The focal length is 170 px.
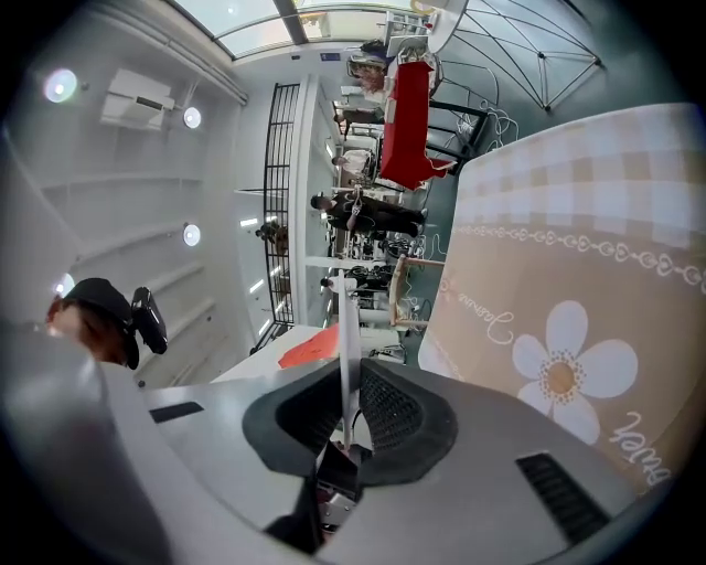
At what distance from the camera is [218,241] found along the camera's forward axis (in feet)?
15.085

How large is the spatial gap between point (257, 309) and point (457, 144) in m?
7.238

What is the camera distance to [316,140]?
3815 mm

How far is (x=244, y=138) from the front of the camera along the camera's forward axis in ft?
11.523

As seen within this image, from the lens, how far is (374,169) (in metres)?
2.323

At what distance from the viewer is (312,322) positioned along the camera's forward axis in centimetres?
614.4

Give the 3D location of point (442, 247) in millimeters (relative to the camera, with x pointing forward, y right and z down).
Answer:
(1646, 927, -333)

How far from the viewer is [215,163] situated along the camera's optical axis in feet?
11.975

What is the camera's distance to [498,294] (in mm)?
247

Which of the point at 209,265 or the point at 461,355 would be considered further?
the point at 209,265

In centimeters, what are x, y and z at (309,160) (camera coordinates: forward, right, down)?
(373.9, -118.5, -306.6)

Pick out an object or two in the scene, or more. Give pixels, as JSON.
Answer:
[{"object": "printed daisy", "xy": [563, 370]}]

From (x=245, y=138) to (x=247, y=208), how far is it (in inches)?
87.74

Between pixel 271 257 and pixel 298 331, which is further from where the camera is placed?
pixel 271 257

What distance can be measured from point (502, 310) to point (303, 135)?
5.136m

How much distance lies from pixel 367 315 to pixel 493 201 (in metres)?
3.294

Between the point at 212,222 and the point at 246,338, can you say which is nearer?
the point at 212,222

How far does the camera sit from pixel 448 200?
61.03 inches
